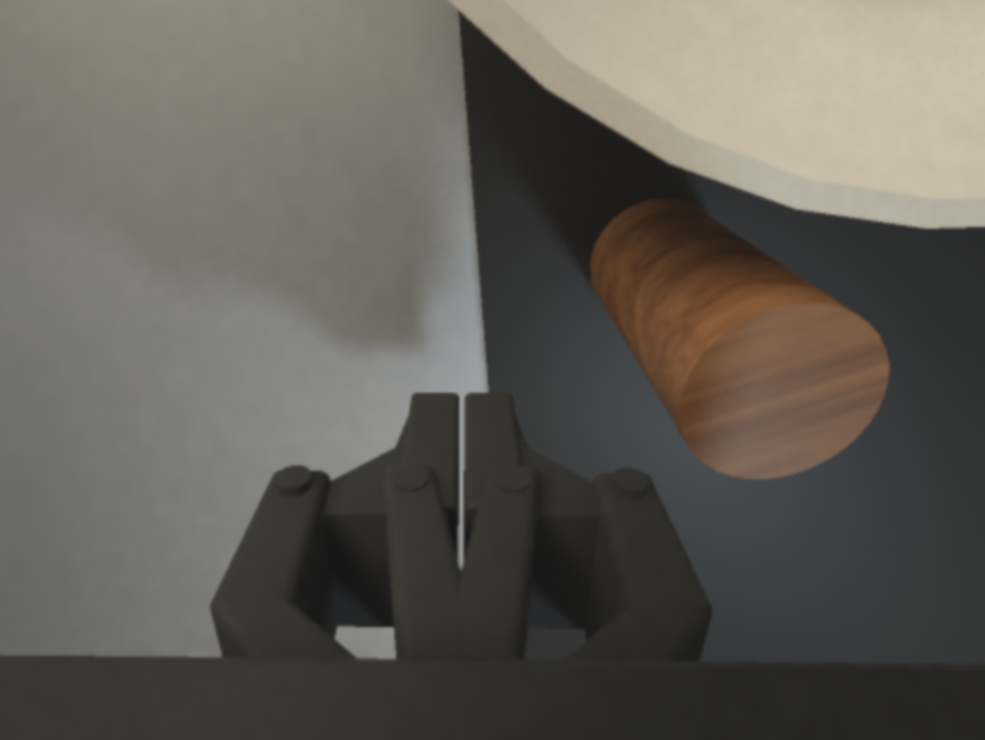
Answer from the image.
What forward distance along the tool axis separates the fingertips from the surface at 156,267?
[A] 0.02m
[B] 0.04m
A
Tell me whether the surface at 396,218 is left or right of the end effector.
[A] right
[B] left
B
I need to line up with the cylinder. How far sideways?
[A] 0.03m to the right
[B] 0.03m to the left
A
